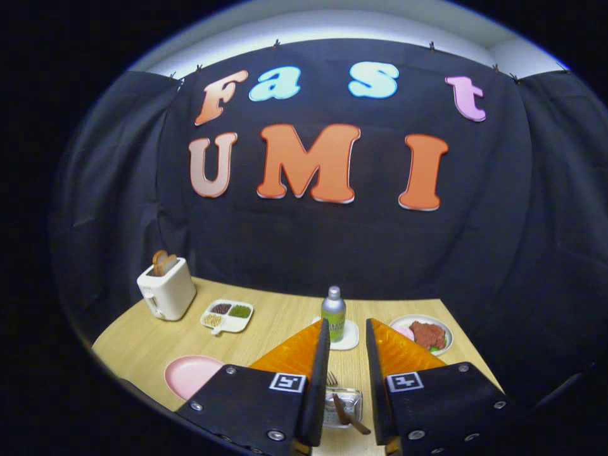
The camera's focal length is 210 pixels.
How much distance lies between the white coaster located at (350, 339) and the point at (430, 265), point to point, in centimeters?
45.2 cm.
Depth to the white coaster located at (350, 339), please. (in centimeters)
47.4 cm.
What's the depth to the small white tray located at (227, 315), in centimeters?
57.6 cm.
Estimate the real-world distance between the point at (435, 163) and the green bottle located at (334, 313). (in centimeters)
61.2 cm.
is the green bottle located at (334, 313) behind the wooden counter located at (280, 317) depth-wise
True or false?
False.
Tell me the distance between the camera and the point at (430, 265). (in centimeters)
67.0 cm.
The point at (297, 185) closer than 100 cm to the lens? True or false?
True.
